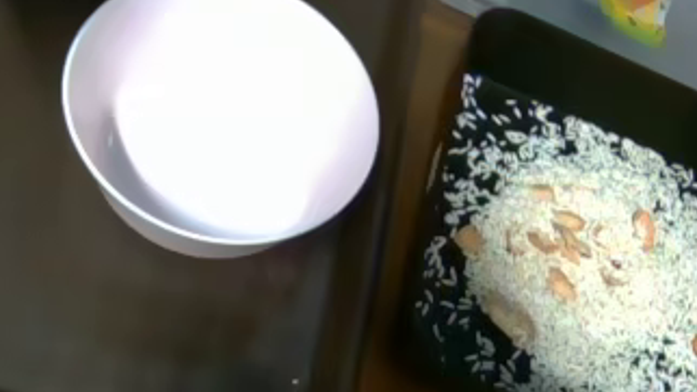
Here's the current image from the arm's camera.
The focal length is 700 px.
nearer to lens (the spot at <574, 22> / the spot at <258, 390>) ... spot at <258, 390>
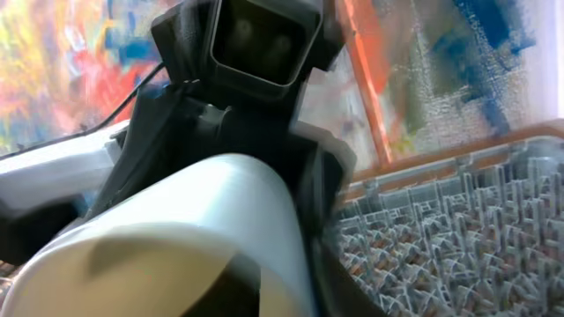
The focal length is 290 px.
nearer to lens (the spot at <251, 117> / the spot at <129, 19>) ... spot at <251, 117>
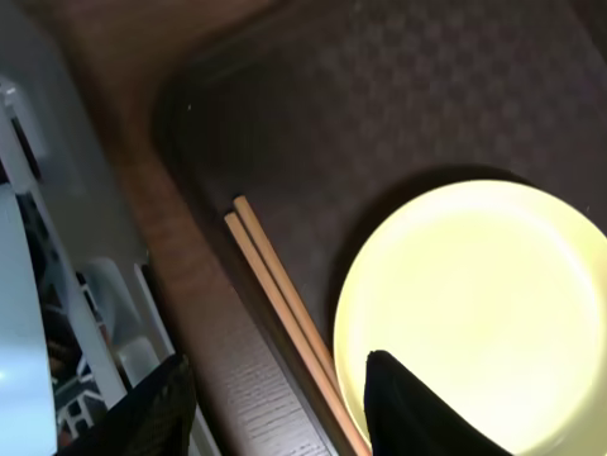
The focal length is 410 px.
nearer to lens (the spot at <369, 395> / the spot at <311, 388>) ... spot at <369, 395>
